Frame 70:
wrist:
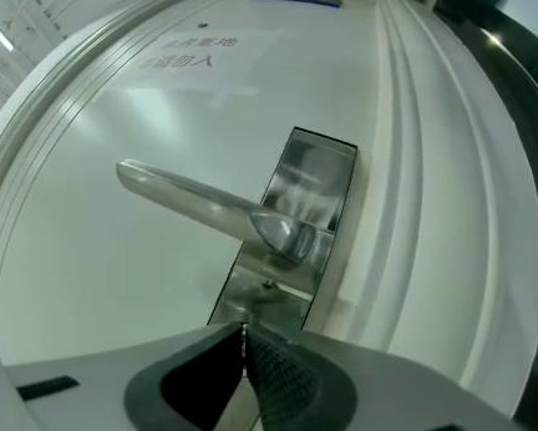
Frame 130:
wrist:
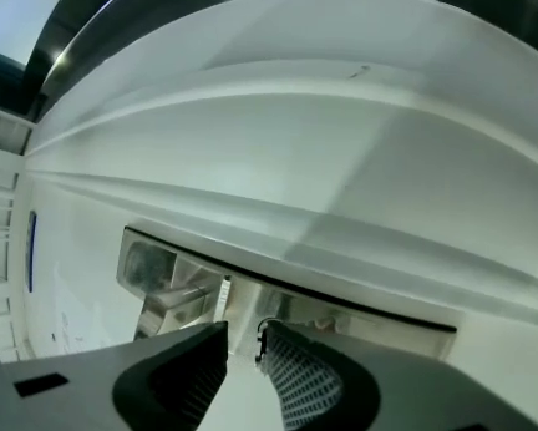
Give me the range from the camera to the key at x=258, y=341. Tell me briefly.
Roughly 0.122 m from the viewpoint.
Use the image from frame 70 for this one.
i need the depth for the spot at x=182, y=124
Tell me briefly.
Roughly 0.207 m.
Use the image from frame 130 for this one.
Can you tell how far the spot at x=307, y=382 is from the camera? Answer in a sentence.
The depth is 0.064 m.
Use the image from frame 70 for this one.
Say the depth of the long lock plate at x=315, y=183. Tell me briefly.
Looks like 0.164 m.
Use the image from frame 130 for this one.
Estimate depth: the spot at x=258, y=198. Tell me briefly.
Looks like 0.109 m.
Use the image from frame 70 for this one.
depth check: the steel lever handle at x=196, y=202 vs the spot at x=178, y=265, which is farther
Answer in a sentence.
The spot at x=178, y=265 is further.
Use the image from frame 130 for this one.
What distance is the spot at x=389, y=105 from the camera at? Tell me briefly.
0.081 m or so.
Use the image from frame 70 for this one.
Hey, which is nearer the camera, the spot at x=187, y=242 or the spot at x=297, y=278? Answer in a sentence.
The nearer one is the spot at x=297, y=278.
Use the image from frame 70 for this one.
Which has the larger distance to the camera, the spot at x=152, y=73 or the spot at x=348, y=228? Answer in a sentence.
The spot at x=152, y=73 is deeper.
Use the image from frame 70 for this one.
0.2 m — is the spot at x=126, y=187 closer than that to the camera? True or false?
true
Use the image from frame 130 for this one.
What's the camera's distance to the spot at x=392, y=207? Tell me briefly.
Maybe 0.086 m.
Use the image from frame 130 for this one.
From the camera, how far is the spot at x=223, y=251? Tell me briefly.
Somewhere near 0.144 m.
